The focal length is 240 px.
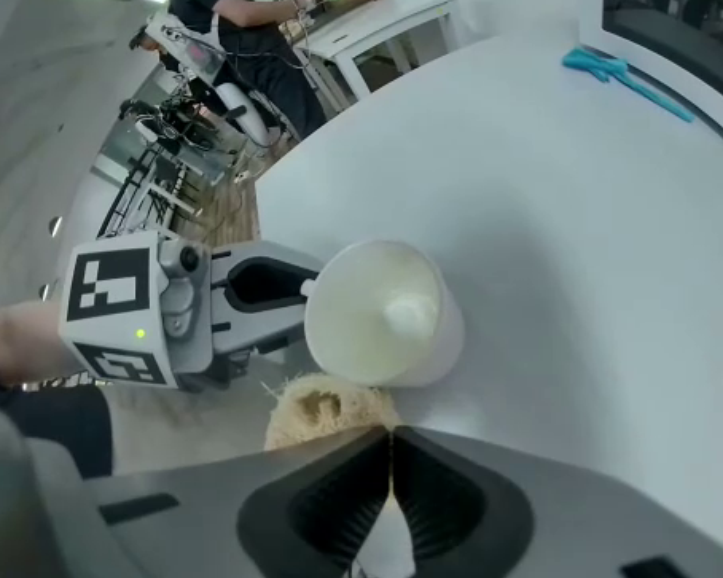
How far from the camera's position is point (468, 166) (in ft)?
0.760

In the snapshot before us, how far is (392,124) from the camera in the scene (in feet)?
1.048

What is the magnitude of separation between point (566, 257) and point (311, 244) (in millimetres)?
275

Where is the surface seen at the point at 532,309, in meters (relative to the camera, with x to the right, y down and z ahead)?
(0.132, 0.014, 0.157)

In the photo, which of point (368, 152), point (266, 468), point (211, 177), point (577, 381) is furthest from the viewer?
point (211, 177)

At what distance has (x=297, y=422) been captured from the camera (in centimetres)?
12.0

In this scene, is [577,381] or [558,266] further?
[558,266]

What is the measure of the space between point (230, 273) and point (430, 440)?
0.177 metres

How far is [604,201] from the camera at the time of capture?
0.149 meters

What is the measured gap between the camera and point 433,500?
0.064m

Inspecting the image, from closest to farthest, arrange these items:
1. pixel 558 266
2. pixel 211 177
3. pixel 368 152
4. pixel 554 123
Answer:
pixel 558 266 → pixel 554 123 → pixel 368 152 → pixel 211 177

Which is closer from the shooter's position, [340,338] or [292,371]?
[340,338]

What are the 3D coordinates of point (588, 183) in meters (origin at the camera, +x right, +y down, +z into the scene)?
(0.210, -0.106, 0.161)

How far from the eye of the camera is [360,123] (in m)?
0.360

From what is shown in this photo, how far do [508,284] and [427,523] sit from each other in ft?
0.569

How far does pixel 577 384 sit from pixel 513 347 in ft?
0.182

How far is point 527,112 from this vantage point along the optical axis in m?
0.219

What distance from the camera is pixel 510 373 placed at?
15.0 cm

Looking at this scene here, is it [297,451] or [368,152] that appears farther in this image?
[368,152]

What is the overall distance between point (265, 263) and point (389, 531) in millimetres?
249

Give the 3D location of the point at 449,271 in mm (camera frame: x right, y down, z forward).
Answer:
(78, -16, 203)

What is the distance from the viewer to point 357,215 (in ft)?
0.924

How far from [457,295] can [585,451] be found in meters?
0.158
